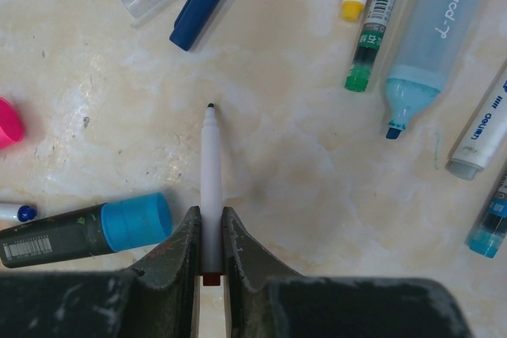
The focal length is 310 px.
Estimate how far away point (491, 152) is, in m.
0.130
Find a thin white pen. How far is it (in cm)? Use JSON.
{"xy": [212, 265], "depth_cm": 11.7}
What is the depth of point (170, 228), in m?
0.160
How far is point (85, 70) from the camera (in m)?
0.165
